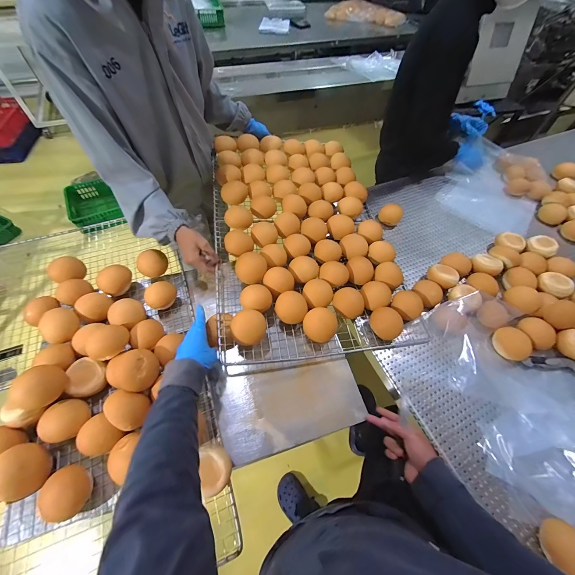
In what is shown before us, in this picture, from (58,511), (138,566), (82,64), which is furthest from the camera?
(82,64)

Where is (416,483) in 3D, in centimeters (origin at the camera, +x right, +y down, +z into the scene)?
(21.7, 33.0, 44.2)

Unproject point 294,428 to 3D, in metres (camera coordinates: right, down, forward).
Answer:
(0.016, 0.307, 0.568)

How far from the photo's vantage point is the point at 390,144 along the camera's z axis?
3.476 ft

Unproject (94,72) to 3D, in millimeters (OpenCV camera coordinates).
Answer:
(-393, -439, 535)

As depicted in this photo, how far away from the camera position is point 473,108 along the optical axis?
4.804ft

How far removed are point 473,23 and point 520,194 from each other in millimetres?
596

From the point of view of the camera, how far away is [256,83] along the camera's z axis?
1447 mm

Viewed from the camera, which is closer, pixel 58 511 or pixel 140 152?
pixel 58 511

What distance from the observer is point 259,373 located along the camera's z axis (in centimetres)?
61.3

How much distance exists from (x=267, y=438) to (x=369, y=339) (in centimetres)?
32.5

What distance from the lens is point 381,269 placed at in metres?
0.735

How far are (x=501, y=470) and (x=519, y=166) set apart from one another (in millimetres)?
1140

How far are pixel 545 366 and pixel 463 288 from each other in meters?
0.247

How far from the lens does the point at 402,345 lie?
2.157 feet

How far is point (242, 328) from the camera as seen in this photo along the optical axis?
57.7cm

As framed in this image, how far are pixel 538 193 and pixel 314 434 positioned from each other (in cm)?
117.7

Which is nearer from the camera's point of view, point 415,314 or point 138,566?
point 138,566

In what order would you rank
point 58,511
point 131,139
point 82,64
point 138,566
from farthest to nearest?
point 131,139 > point 82,64 > point 58,511 > point 138,566

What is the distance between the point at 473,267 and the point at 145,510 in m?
0.903

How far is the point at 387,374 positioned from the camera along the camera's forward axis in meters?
0.615

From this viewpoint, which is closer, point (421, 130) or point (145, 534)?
point (145, 534)

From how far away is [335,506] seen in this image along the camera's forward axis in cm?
52.2
